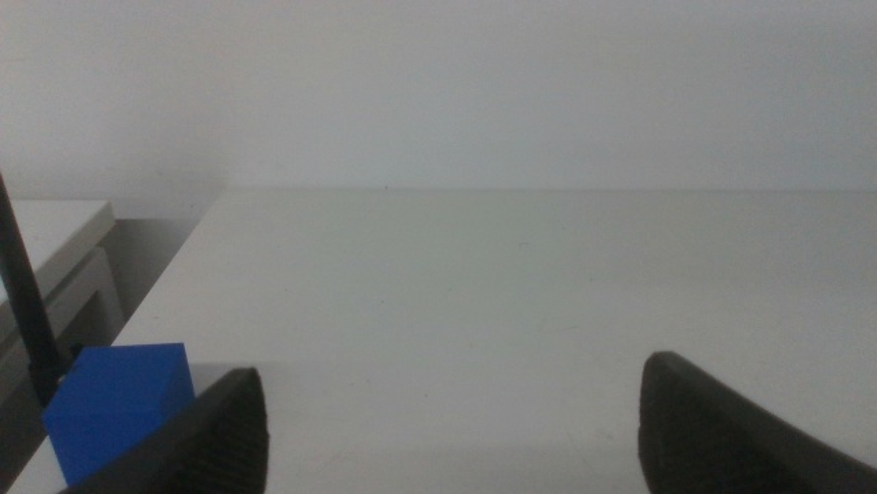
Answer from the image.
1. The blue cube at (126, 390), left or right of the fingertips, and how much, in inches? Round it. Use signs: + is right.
-6
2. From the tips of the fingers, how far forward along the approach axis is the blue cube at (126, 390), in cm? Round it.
16
